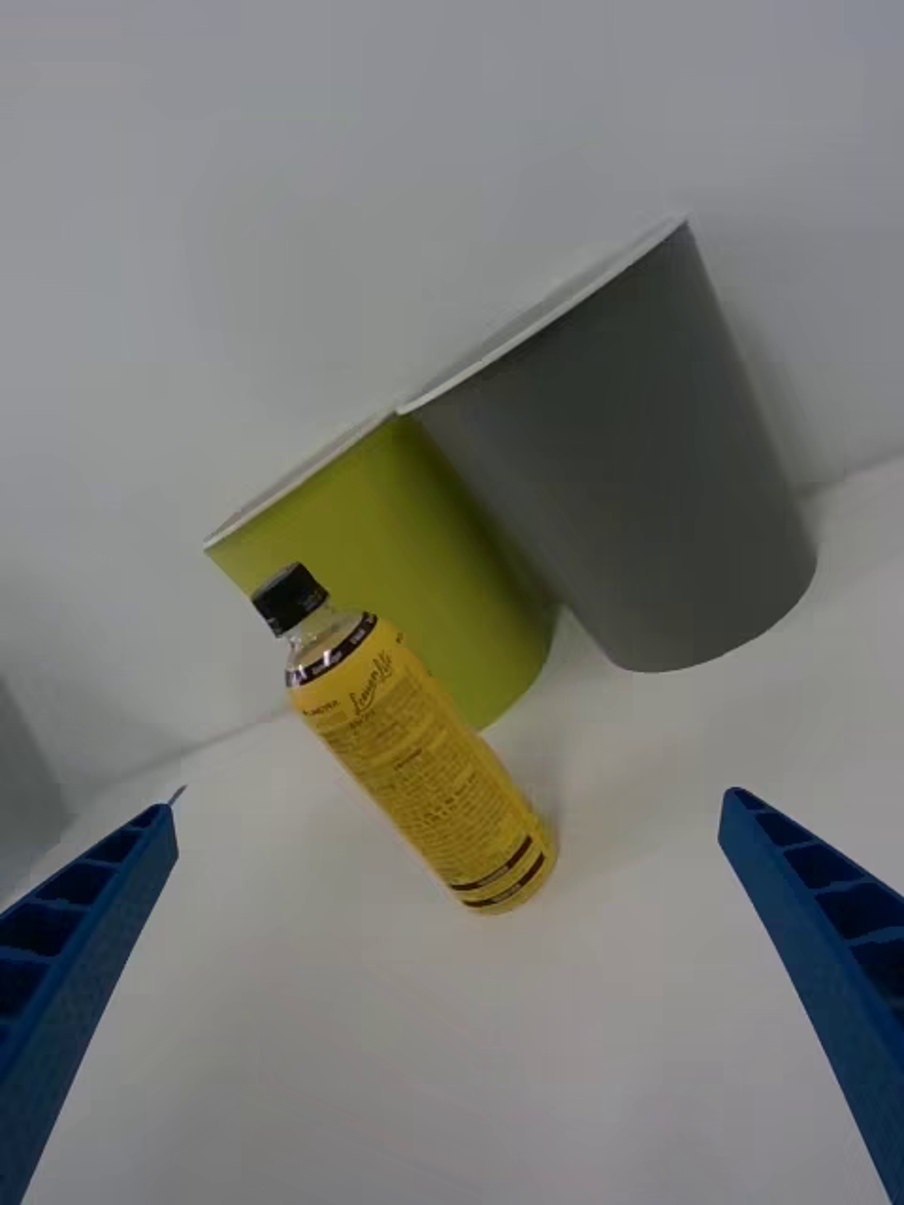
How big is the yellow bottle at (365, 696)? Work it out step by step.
Real size ≈ 20.8 cm
Opposite edges: (273, 581), (529, 899)
Size in pixels = √((529 − 273)² + (899 − 581)²) = 408 px
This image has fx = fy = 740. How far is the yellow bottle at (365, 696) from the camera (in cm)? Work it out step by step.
Depth = focal length × real size ÷ size in pixels = 740 × 20.8 ÷ 408 = 37.7 cm
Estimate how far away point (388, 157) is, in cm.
50.8
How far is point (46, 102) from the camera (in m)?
0.548
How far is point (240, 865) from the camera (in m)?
0.612
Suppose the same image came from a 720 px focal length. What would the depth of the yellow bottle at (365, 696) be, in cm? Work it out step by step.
Depth = focal length × real size ÷ size in pixels = 720 × 20.8 ÷ 408 = 36.7 cm
